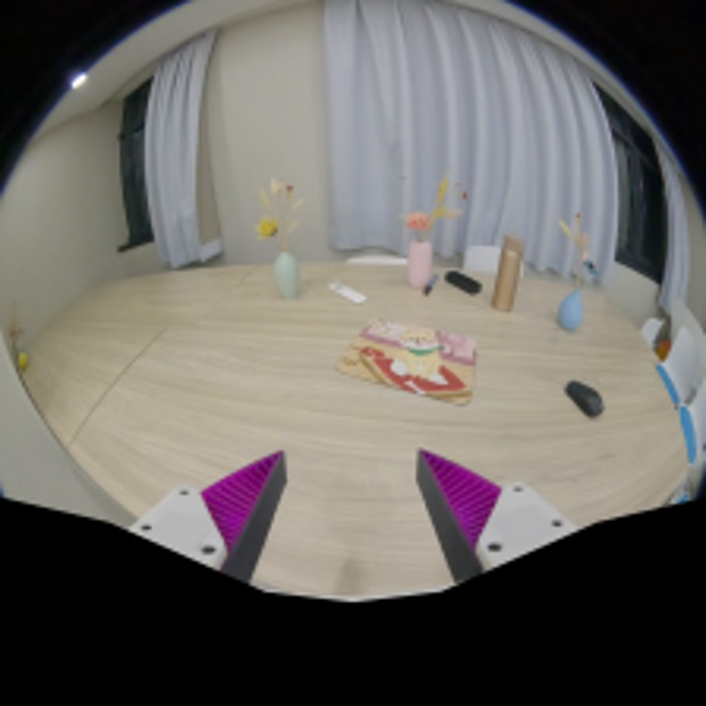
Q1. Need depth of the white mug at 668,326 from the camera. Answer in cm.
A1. Can't see any white mug.

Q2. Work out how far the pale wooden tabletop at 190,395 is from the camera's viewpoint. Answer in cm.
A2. 46.8 cm.

